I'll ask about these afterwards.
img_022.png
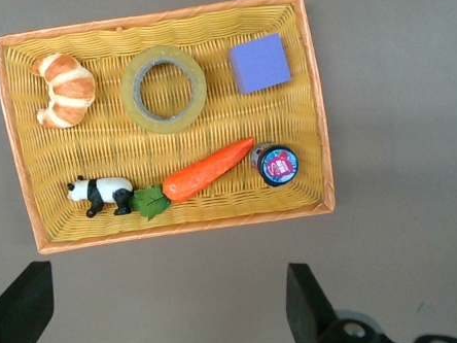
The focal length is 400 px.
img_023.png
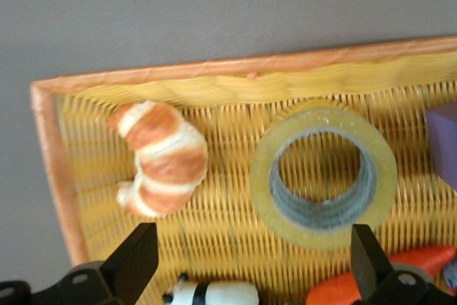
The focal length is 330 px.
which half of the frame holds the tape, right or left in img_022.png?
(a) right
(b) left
(b) left
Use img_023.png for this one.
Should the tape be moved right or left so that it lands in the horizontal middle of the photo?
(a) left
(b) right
(a) left
